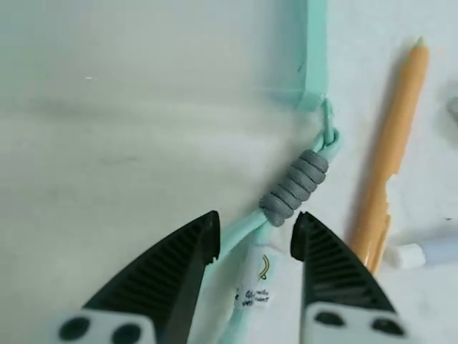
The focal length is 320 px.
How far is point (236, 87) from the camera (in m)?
0.163
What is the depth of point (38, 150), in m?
0.160
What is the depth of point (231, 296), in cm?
16.4
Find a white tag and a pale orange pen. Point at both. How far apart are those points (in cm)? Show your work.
White tag: at (255, 282), depth ≈ 15.3 cm
Pale orange pen: at (393, 143), depth ≈ 16.0 cm
Gap across the image ≈ 9.5 cm
Depth gap = 16.0 - 15.3 = 0.7 cm
Distance = √(gap across the image² + depth gap²) = √(9.5² + 0.7²) = 9.5 cm
